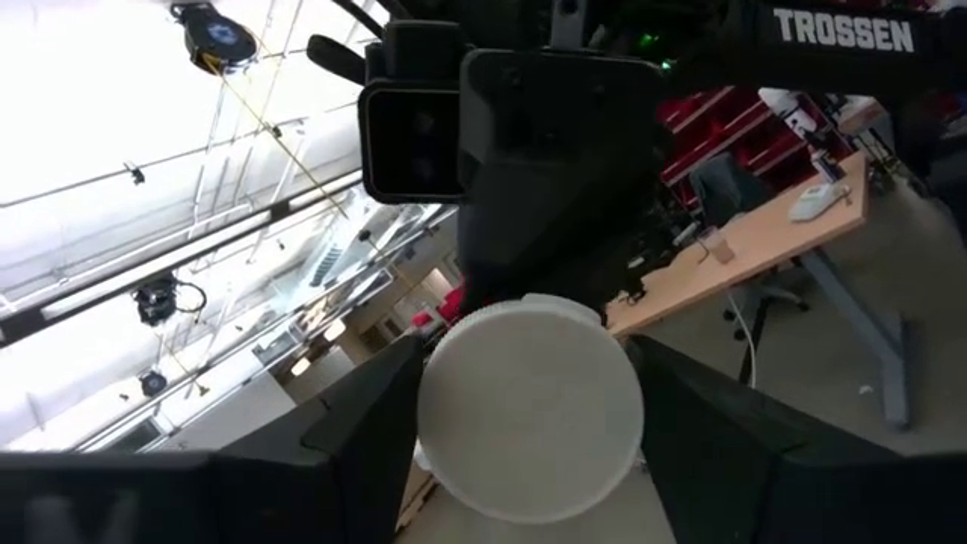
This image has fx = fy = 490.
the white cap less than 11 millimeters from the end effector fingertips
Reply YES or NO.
NO.
